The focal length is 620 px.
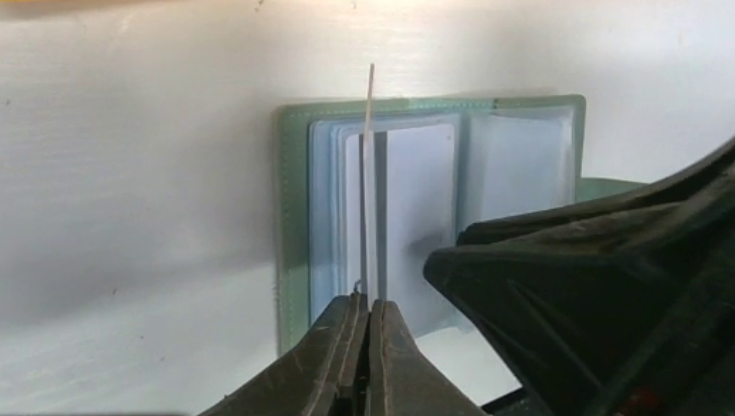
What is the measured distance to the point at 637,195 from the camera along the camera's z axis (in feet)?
0.691

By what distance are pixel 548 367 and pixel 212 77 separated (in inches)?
5.71

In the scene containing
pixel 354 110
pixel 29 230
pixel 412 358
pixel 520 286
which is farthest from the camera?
pixel 354 110

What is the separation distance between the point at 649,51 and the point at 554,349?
0.683ft

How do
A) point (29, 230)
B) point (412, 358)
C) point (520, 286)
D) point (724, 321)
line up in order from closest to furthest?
point (412, 358) < point (724, 321) < point (29, 230) < point (520, 286)

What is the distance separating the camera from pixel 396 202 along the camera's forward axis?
244 millimetres

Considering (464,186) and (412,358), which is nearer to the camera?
(412,358)

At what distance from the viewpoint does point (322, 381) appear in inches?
3.54

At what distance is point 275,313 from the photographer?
0.232 meters

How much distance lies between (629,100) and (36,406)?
1.008 feet

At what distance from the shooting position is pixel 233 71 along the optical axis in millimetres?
204

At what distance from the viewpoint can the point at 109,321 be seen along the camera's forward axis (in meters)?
0.197

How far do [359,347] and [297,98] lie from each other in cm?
12.8

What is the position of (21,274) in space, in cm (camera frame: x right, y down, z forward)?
(-10.0, 1.9, 18.0)

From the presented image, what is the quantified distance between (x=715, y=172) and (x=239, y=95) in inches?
6.07

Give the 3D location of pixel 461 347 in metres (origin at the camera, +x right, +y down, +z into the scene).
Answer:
(0.046, 0.068, 0.297)

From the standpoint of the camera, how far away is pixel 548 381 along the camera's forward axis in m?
0.200

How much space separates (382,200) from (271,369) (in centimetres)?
14.8

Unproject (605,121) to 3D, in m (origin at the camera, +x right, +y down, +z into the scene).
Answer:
(0.126, -0.046, 0.324)

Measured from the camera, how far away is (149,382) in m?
0.209

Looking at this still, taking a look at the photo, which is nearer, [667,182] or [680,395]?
[680,395]

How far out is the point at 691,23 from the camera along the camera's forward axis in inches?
13.79

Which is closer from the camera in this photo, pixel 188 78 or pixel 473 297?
pixel 188 78
